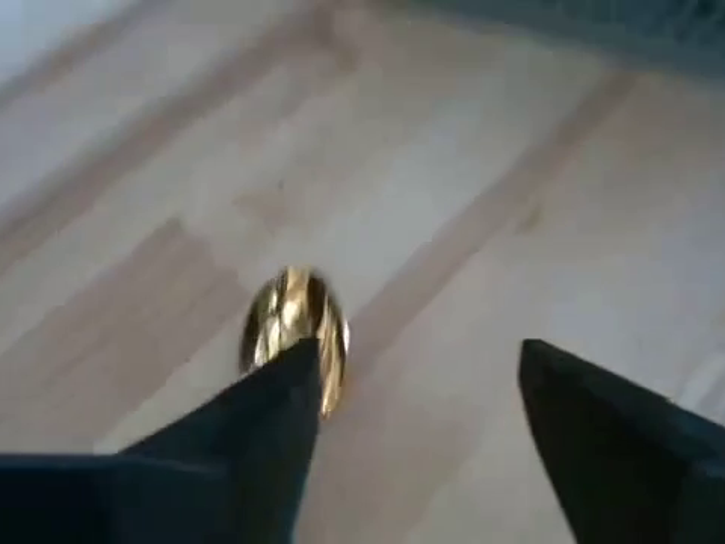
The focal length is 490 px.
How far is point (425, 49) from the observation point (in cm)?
23.0

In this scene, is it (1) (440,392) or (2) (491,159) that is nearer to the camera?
(1) (440,392)

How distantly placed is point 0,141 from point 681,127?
0.299m

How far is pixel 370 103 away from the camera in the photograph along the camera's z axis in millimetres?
216

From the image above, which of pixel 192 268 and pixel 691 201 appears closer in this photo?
pixel 192 268

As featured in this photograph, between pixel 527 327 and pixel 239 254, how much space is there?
0.379 ft

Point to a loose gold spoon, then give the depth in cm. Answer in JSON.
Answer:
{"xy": [296, 316], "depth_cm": 17.2}

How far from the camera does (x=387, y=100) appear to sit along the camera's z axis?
218 mm

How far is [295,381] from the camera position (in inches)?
3.14

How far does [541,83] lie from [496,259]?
0.095 meters

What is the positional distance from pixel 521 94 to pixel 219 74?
137 mm

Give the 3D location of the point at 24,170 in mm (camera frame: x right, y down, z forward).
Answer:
(-130, -39, 187)

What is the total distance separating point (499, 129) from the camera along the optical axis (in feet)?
0.722

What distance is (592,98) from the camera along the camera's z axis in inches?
9.15

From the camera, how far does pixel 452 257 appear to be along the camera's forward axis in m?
0.197

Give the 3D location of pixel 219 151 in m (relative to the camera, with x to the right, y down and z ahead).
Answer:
(-0.058, -0.049, 0.200)

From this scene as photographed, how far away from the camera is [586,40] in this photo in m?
0.231
